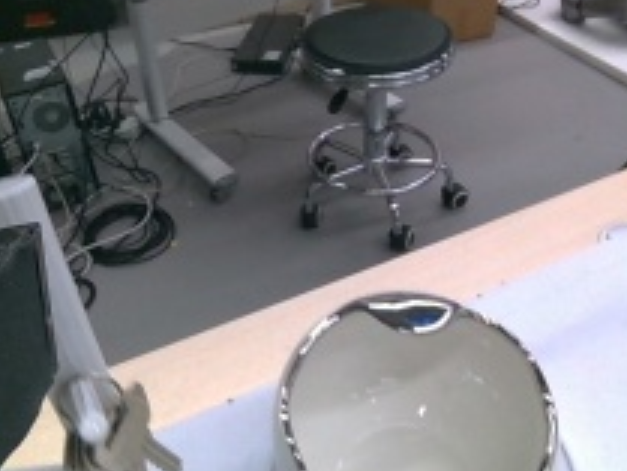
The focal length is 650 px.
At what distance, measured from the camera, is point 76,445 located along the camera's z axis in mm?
200

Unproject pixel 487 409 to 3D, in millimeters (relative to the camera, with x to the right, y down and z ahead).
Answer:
(91, 91, 346)

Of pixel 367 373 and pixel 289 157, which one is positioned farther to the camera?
pixel 289 157

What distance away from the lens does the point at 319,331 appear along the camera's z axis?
0.32m

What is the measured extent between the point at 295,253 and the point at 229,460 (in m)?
1.17

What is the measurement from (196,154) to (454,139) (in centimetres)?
76.2

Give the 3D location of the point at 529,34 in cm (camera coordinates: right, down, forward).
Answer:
(84.1, -78.5, 252.6)

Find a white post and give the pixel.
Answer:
(55, 307)

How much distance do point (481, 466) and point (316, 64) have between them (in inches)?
42.01

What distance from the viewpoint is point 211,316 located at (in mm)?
1395

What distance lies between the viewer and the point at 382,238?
158.8cm

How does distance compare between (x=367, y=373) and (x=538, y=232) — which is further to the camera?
(x=538, y=232)

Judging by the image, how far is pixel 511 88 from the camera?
218.2cm

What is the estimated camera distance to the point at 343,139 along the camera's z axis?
1768 millimetres

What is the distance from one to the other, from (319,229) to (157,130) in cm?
60.7

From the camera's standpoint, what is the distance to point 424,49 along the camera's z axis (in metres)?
1.30

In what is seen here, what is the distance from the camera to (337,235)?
1597 millimetres

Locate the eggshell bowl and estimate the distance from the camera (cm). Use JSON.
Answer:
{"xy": [421, 442], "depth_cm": 36.4}

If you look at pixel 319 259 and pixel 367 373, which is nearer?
pixel 367 373
